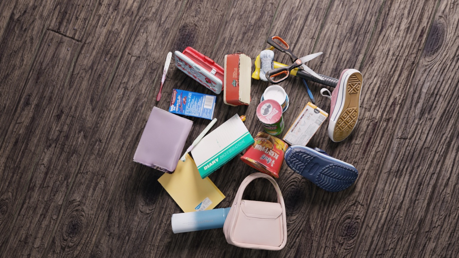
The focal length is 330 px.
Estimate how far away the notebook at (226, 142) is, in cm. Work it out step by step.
Opposite edges: (195, 163), (246, 127)
Actual size parallel to the image plane ≈ 20.9 cm
Size in pixels = √((246 − 195)² + (163 − 127)²) = 62 px
Distance from the camera = focal length × actual size / size in pixels = 330 × 20.9 / 62 = 111.2 cm
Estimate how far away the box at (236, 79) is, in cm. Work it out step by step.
Opposite edges: (238, 53), (237, 105)
Actual size parallel to the image plane ≈ 17.6 cm
Size in pixels = √((238 − 237)² + (105 − 53)²) = 52 px
Distance from the camera = focal length × actual size / size in pixels = 330 × 17.6 / 52 = 111.7 cm
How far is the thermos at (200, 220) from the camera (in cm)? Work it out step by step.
Opposite edges: (171, 224), (226, 217)
Actual size parallel to the image plane ≈ 18.5 cm
Size in pixels = √((226 − 171)² + (224 − 217)²) = 55 px
Distance from the camera = focal length × actual size / size in pixels = 330 × 18.5 / 55 = 111.0 cm
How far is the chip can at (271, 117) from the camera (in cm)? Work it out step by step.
Opposite edges: (271, 99), (271, 135)
Actual size parallel to the image plane ≈ 11.0 cm
Size in pixels = 135 − 99 = 36 px
Distance from the camera = focal length × actual size / size in pixels = 330 × 11.0 / 36 = 100.8 cm
